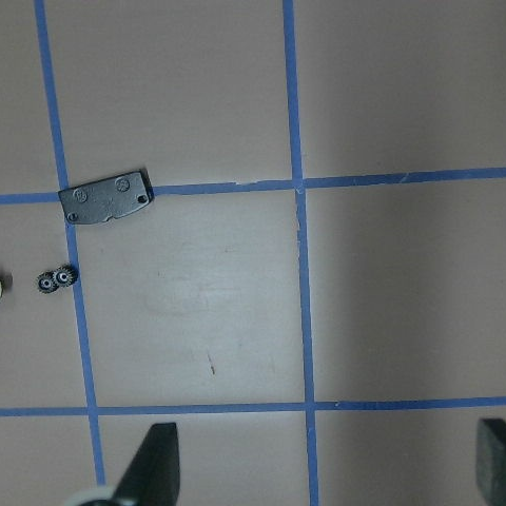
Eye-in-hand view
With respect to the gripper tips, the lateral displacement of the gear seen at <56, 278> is 25.3 cm to the left.
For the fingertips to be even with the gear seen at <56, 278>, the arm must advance 34.5 cm.
